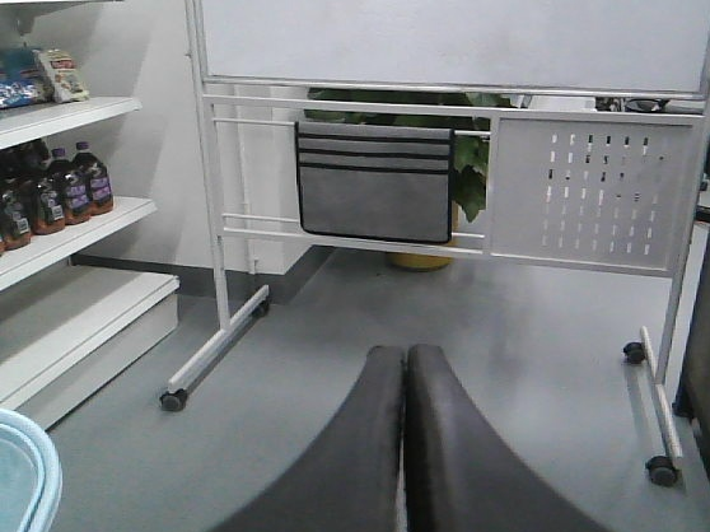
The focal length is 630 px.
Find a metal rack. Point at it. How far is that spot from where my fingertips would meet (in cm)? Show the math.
Where the fingertips would meet: at (403, 393), depth ≈ 12.0 cm
Metal rack: at (592, 190), depth ≈ 145.9 cm
Forward = object depth - fingertip depth = 145.9 - 12.0 = 133.9 cm
Right of the fingertips ≈ 43.7 cm
Down from the fingertips ≈ -13.8 cm
Distance = √(forward² + right² + down²) = √(133.9² + 43.7² + (-13.8)²) = 141.5 cm
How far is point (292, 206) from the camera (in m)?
2.130
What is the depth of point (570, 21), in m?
1.337
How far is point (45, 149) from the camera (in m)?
1.732
